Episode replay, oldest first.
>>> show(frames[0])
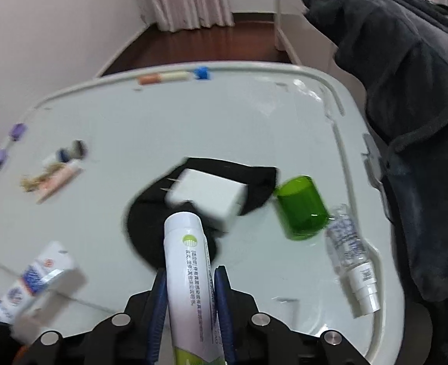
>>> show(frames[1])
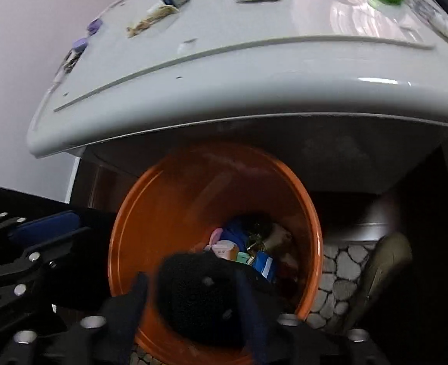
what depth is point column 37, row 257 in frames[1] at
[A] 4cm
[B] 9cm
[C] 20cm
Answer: B
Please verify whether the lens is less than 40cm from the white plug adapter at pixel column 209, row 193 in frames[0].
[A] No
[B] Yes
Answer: B
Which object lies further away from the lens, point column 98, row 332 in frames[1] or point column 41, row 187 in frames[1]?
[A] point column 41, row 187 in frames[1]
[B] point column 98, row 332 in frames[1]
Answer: A
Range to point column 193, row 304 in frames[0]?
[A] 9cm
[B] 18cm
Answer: A
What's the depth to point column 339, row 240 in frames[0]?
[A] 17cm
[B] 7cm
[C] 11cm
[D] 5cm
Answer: A
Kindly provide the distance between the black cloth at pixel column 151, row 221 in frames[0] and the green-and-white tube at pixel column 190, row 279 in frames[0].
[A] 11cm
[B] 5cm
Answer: A
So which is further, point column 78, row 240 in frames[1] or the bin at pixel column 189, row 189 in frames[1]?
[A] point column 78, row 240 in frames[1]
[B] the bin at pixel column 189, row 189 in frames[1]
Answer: B
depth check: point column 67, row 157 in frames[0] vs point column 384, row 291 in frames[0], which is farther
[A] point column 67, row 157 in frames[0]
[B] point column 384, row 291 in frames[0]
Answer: A
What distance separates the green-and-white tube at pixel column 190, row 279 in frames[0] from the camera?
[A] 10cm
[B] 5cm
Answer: A
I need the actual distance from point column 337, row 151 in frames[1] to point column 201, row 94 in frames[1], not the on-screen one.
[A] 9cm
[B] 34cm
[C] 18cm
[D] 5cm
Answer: C
